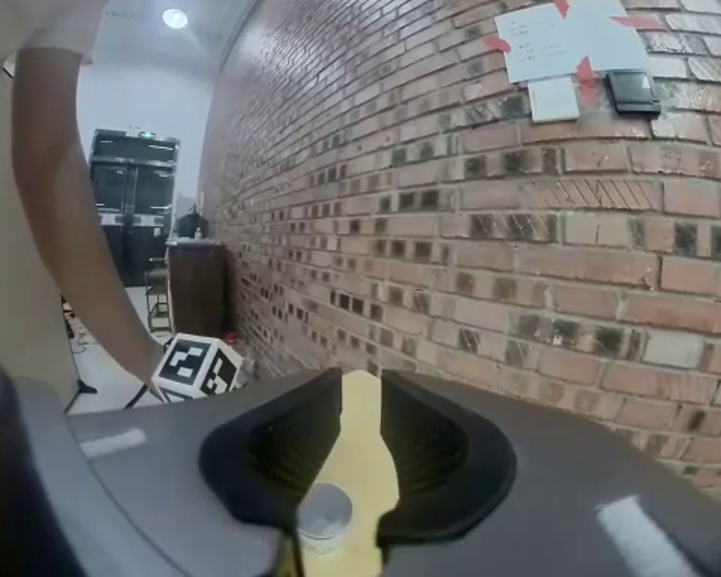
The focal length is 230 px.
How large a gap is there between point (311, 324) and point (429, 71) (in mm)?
924

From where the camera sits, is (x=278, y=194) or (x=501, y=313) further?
(x=278, y=194)

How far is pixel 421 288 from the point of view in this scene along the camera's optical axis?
20.57 inches

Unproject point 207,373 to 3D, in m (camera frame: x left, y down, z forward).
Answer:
(0.155, 0.091, 0.203)

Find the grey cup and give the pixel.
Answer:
[324,516]

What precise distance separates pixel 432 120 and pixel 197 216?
306.3cm

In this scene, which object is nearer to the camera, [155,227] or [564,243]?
[564,243]

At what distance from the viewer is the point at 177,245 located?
4.331 feet

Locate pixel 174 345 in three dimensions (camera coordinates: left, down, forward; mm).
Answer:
(213, 71, 218)

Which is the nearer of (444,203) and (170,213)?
(444,203)

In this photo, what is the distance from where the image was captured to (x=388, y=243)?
57.5 cm

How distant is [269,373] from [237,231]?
105.7cm

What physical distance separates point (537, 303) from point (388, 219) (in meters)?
0.390

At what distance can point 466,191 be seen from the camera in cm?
41.3

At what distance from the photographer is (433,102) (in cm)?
41.8

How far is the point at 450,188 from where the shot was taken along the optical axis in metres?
0.437

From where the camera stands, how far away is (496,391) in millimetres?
416

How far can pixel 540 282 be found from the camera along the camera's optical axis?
34.2cm
